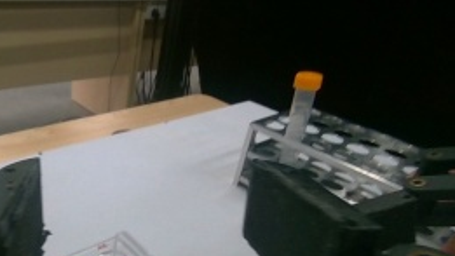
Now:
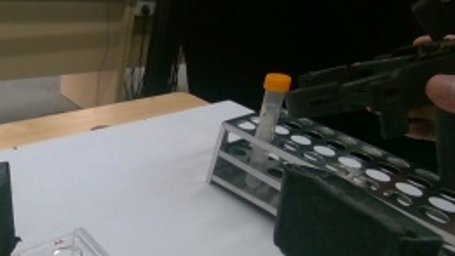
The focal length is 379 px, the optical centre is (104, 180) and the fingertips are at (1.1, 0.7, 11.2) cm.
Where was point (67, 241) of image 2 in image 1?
[109, 245]
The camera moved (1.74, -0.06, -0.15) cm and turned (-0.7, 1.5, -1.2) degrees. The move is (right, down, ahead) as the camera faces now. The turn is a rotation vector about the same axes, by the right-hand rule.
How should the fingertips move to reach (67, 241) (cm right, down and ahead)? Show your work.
In image 1: (109, 245)
Lens distortion: small
Without the rotation = (109, 245) rotated by (0.7, -1.5, 1.2) degrees = (98, 240)
Parallax in x = 98 − 67 = 31 px
Pixels from centre = 98 − 104 = -6 px
Depth = (focal length × move right − pixels from centre × move ahead) ÷ parallax = (379 × 1.74 − (-6) × (-0.15)) ÷ 31 = (659.46 − 0.9) ÷ 31 = 658.56 ÷ 31 = 21.2 cm
Right of the camera = (x − centre x) × depth ÷ focal length = (67 − 104) × 21.2 ÷ 379 = -2.1 cm
Down from the camera = (y − centre y) × depth ÷ focal length = (241 − 180) × 21.2 ÷ 379 = 3.4 cm
Offset = (right, down, depth) − fingertips = (-2.1, 3.4, 21.2) − (1.1, 0.7, 11.2) = (-3.2, 2.7, 10.0) cm
Between the fingers? no
